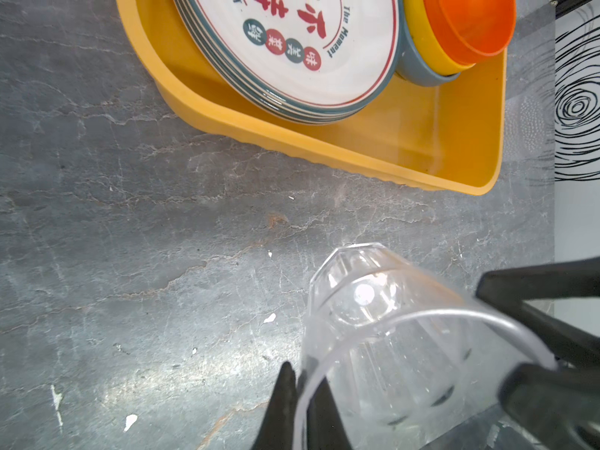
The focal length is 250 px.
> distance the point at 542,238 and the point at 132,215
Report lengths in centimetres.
67.4 centimeters
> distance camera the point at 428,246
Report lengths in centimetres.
33.0 centimeters
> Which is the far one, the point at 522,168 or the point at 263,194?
the point at 522,168
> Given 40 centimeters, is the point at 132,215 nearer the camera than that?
yes
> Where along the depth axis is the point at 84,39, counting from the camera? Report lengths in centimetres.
16.8 centimeters
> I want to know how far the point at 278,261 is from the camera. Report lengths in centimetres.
23.0 centimeters
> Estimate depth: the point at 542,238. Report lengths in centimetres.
49.1 centimeters
